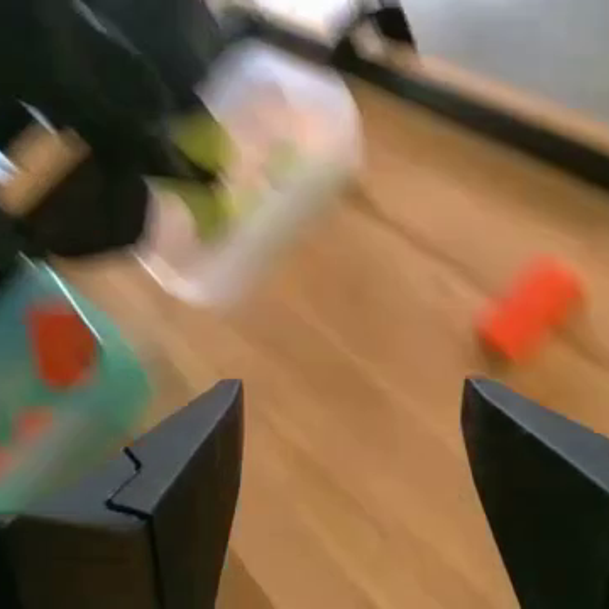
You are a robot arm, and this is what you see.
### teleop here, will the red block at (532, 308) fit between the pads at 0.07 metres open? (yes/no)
Yes

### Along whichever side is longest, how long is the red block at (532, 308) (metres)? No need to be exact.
Approx. 0.07 metres

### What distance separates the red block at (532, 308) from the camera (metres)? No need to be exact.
Approx. 0.32 metres

